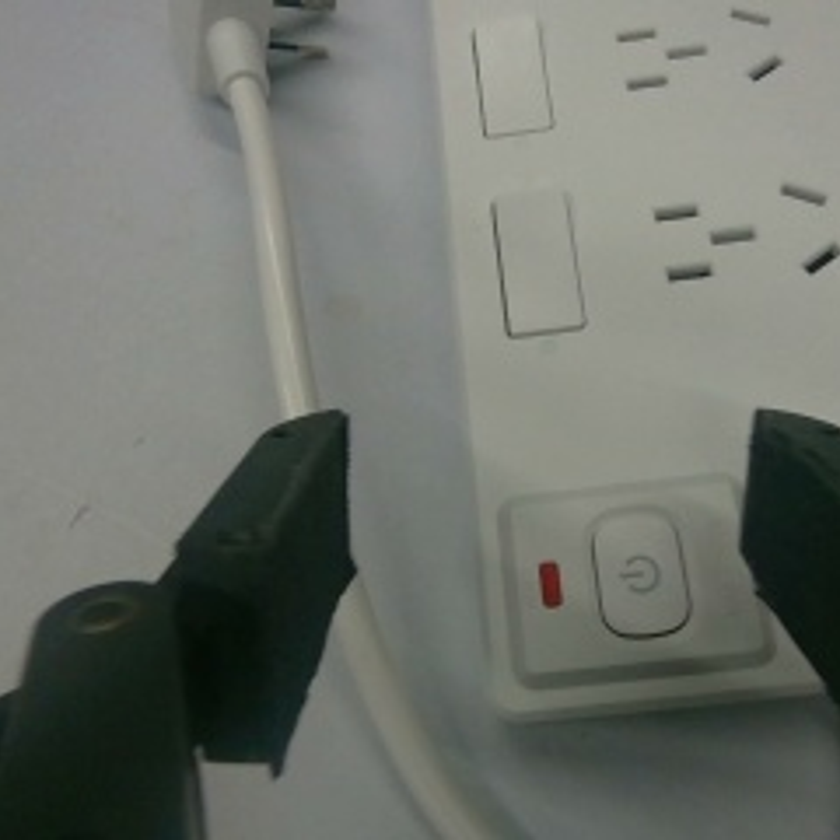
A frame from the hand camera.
### Turning the camera which way, right or left, would succeed in moving the white power strip toward the centre of the frame?
Right.

### Where would you grab the white power strip, its right or left side, to pull it in toward the middle of the image?
Left.

